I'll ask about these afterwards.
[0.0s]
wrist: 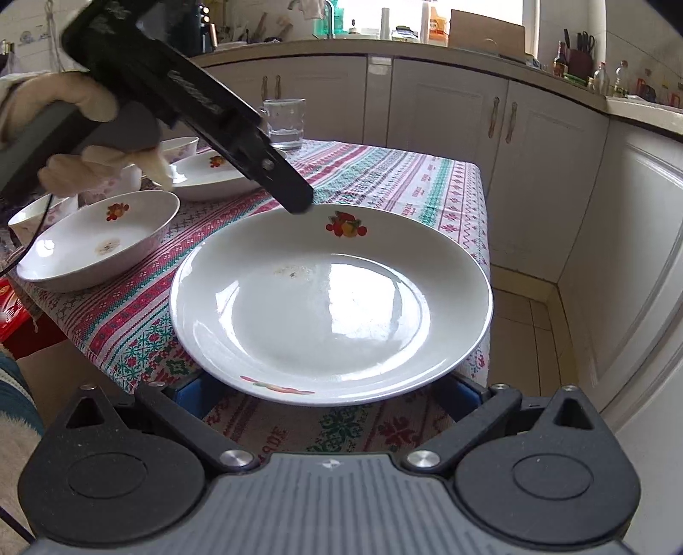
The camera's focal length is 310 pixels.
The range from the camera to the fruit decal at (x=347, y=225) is 24.9 cm.
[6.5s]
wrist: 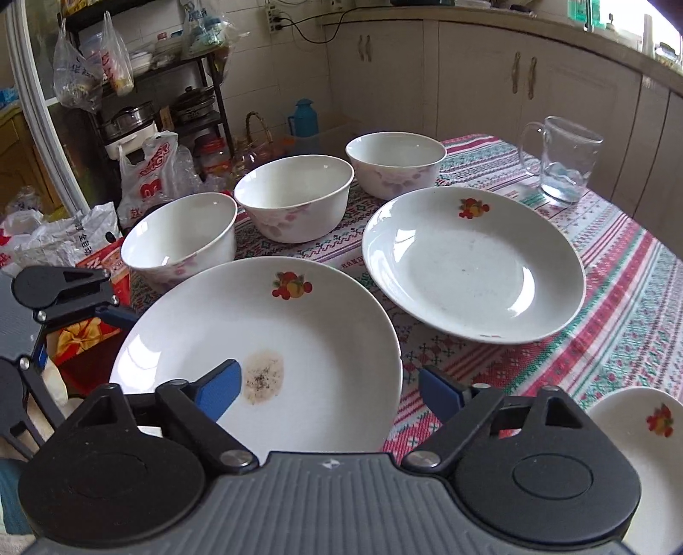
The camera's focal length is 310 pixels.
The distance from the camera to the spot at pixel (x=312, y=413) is 17.8 cm.
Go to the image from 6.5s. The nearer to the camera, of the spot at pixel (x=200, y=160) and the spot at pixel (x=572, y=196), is the spot at pixel (x=572, y=196).
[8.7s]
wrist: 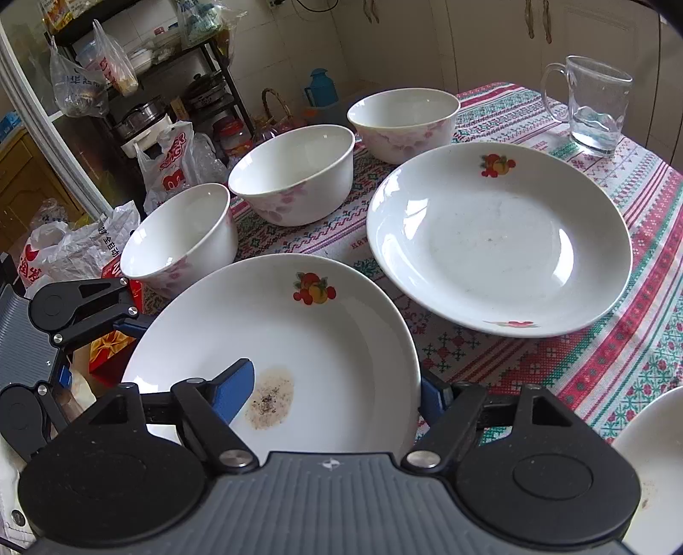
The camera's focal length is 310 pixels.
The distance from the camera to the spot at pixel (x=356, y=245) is 24.0 cm.
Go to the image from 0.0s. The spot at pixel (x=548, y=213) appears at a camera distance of 89.7 cm.
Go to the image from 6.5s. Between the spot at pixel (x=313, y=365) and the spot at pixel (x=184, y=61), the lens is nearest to the spot at pixel (x=313, y=365).
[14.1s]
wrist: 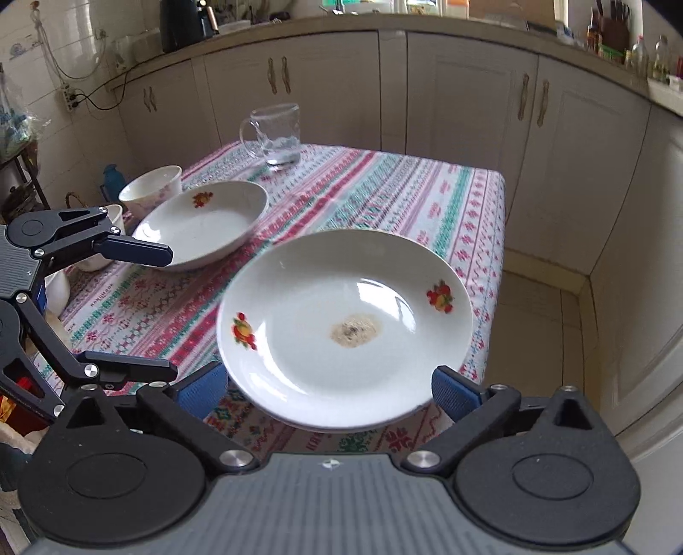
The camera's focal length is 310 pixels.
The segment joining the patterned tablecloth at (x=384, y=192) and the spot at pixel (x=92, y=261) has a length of 40.9 cm.
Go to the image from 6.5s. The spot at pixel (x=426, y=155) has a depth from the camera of 33.0 cm.
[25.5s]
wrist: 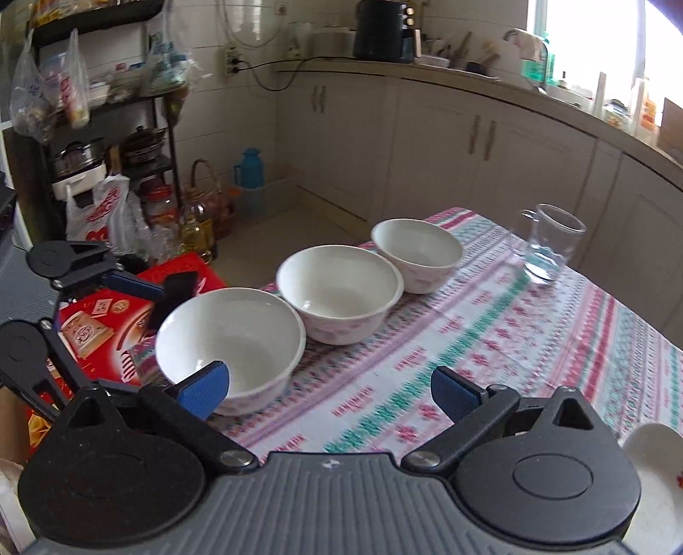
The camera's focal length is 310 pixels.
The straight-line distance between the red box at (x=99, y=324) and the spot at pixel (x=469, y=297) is 59.4 cm.
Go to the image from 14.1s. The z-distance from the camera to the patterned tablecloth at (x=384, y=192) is 41.3 cm.
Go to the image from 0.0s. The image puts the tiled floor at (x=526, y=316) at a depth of 102.9 cm.
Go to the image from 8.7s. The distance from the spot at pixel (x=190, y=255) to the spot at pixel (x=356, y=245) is 12.2 cm.
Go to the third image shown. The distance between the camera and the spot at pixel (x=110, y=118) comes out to 106.4 cm.
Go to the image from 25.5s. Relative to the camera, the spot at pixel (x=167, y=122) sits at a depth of 103.5 cm.
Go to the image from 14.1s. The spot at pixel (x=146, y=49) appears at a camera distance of 109.7 cm.
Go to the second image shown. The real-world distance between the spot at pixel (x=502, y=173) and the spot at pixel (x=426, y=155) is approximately 13.4 cm.
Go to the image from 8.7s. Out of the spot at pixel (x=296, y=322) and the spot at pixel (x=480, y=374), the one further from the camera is the spot at pixel (x=296, y=322).
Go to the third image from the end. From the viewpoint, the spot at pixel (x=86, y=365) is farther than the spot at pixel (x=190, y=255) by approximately 23.3 cm.
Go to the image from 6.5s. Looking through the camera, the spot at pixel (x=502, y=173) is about 37.1 cm away.
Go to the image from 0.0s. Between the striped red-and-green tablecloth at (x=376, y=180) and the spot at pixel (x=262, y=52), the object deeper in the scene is the spot at pixel (x=262, y=52).
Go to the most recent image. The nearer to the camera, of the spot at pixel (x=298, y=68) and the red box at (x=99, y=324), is the red box at (x=99, y=324).
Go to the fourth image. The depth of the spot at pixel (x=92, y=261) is 33.5 cm.
